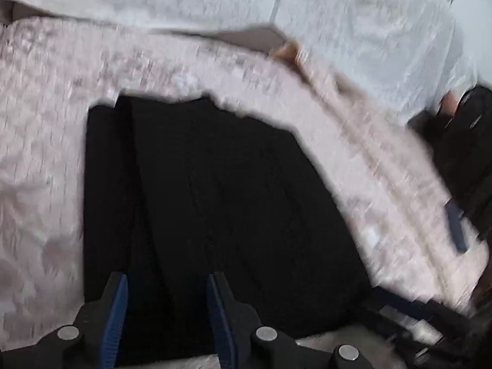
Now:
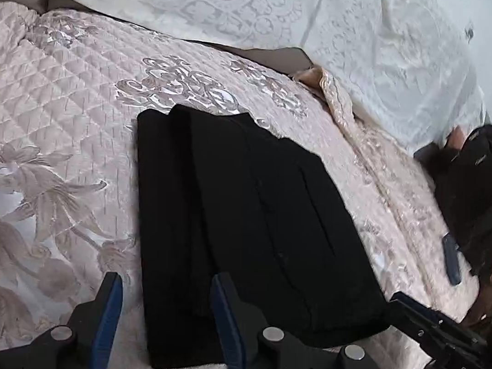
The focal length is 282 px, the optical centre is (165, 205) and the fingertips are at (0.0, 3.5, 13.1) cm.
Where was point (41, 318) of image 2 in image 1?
out of view
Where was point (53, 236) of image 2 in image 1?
[1, 238]
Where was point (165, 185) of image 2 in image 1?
[110, 176]
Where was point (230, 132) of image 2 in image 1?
[180, 114]
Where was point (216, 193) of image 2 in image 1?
[160, 178]
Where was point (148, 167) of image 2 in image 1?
[93, 161]
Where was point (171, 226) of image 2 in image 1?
[115, 217]
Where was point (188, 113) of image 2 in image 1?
[130, 103]
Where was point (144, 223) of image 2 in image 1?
[86, 217]
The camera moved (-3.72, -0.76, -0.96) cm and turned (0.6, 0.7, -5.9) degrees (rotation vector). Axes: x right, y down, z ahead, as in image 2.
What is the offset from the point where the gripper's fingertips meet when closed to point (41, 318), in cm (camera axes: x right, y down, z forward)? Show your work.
Same point in image 1: out of view, so can't triangulate
Estimated depth ≈ 12.7 cm
Right of the camera ≈ -6.3 cm
Down from the camera ≈ 5.8 cm
From the fingertips = (right, down, depth) - fingertips = (-6.3, 5.8, 12.7) - (0.0, 3.5, 13.1) = (-6.3, 2.3, -0.4) cm
Between the fingers? no
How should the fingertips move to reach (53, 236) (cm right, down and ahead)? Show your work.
Same point in image 1: (1, 238)
Lens distortion: too large to triangulate
Estimated depth ≈ 15.8 cm
Right of the camera ≈ -6.6 cm
Down from the camera ≈ 1.9 cm
From the fingertips = (right, down, depth) - fingertips = (-6.6, 1.9, 15.8) - (0.0, 3.5, 13.1) = (-6.6, -1.6, 2.7) cm
Between the fingers? no
